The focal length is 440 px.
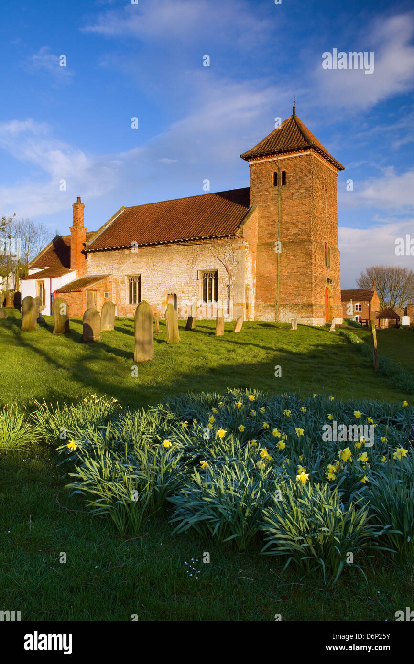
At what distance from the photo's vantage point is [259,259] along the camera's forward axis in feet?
88.2

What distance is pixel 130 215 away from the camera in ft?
109

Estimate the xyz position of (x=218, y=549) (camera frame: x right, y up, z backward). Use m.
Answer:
(0.08, -1.61, -3.24)

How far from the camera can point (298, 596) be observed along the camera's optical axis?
269cm

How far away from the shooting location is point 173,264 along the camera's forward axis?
91.8ft

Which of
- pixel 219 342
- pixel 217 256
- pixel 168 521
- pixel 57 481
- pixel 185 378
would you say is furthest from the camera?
pixel 217 256

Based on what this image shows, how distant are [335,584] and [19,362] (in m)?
9.44

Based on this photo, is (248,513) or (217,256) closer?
(248,513)

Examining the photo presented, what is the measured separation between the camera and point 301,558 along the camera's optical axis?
9.36 feet

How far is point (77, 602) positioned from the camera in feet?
8.44

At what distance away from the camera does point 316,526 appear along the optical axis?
3.04 metres

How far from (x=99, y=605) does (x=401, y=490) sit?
224cm

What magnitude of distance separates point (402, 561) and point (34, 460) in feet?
12.2

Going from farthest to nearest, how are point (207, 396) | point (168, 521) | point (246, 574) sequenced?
point (207, 396) → point (168, 521) → point (246, 574)

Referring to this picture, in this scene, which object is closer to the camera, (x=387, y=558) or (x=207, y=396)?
(x=387, y=558)

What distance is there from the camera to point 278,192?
26.4 metres

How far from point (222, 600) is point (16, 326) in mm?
16408

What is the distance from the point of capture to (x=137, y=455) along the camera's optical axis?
427 cm

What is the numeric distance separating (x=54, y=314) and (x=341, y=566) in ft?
47.7

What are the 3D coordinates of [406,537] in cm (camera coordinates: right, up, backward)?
(140, -144, -306)

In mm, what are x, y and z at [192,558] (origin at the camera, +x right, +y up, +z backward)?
(-100, -1616, -3105)

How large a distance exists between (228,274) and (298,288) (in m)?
4.21

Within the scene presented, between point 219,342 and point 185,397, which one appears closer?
point 185,397
